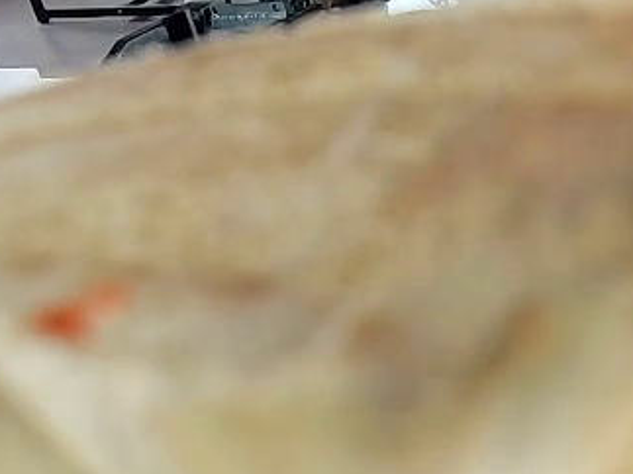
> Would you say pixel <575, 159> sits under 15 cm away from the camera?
yes
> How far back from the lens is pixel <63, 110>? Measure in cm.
9 cm
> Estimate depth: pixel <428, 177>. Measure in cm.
7 cm
